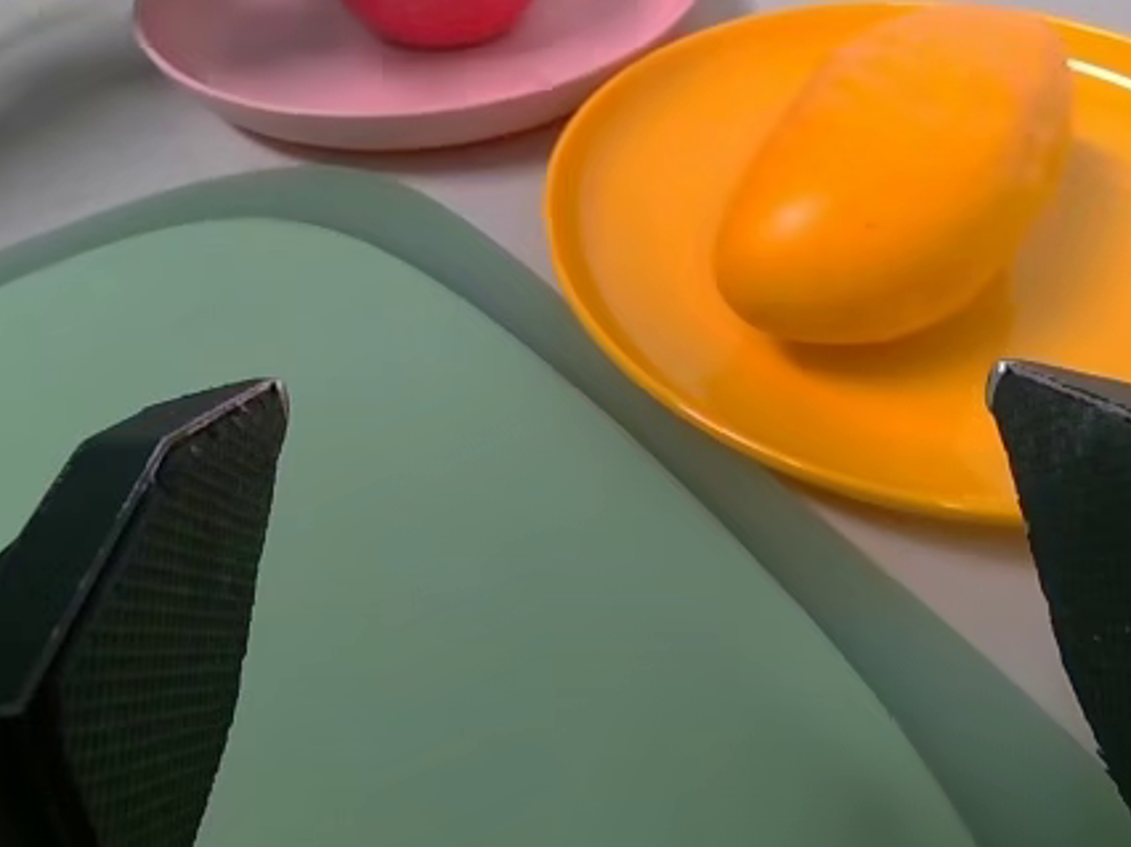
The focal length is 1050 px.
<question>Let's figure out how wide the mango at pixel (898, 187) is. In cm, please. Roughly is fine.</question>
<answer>6 cm, roughly.</answer>
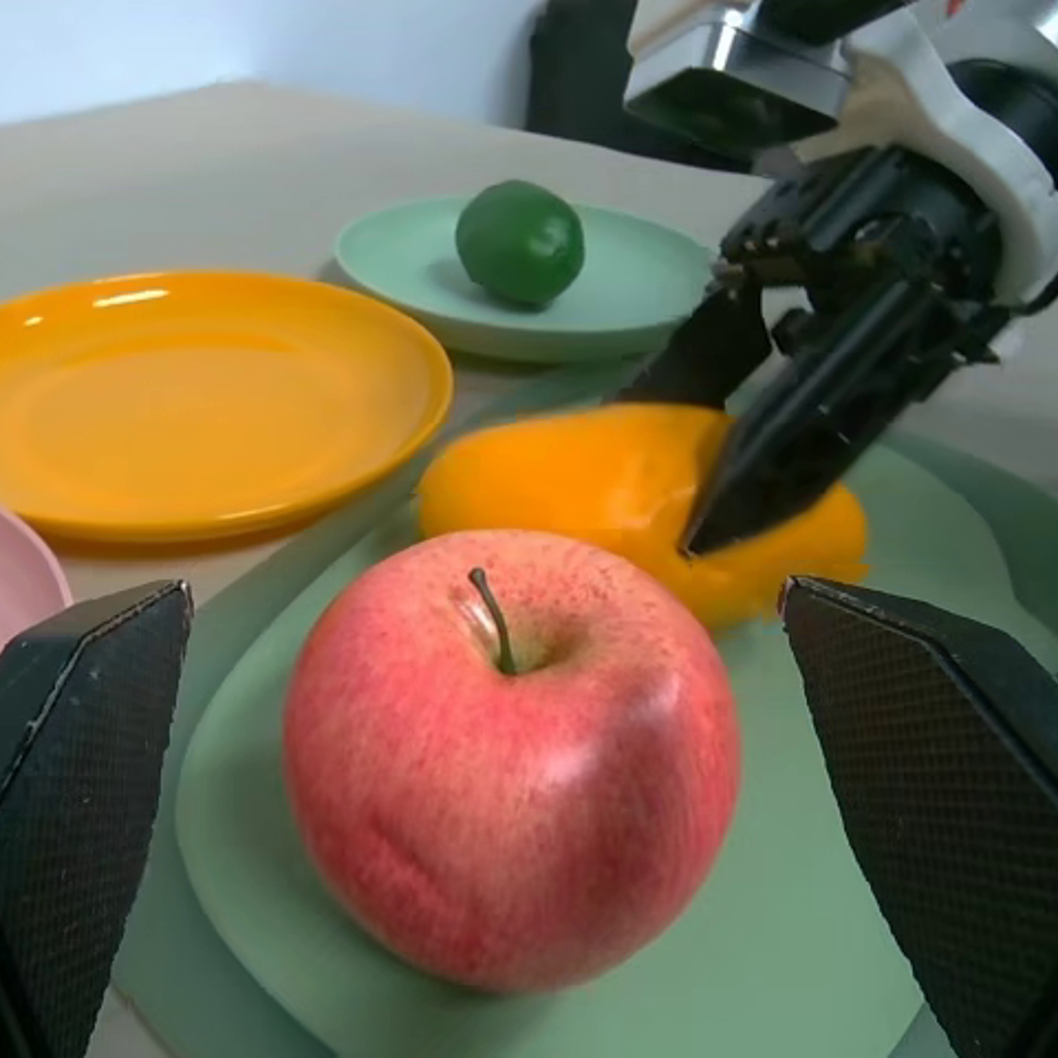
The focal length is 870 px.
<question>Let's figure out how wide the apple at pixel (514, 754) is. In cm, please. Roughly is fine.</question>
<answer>7 cm, roughly.</answer>
